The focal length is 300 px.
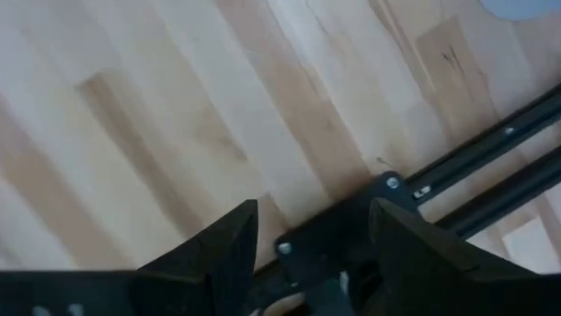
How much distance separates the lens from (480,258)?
6.3 cm

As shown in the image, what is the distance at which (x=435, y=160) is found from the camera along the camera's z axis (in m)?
0.29

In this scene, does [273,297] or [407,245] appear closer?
[407,245]

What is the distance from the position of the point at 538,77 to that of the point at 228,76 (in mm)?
290

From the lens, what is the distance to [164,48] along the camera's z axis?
0.812 feet

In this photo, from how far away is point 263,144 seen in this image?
26.9 centimetres

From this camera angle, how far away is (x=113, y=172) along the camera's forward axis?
261mm

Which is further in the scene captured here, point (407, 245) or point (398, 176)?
point (398, 176)

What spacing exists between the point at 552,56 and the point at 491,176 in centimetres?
12.4

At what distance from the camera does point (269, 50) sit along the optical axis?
10.06 inches

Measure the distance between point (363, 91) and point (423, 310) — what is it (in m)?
0.22

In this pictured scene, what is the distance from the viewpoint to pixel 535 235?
311 mm

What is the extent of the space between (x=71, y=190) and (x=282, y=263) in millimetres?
192

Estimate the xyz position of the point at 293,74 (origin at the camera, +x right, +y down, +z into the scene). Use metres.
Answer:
(0.011, -0.072, 0.261)

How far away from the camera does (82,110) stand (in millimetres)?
250

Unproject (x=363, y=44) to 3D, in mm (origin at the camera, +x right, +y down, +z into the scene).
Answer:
(72, -98, 262)

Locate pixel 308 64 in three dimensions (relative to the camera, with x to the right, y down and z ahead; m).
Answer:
(0.024, -0.080, 0.260)

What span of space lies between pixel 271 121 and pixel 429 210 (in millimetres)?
177

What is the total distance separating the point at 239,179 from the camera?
27.2 centimetres

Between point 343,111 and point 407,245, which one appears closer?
point 407,245

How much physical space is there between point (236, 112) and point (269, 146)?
0.133 feet
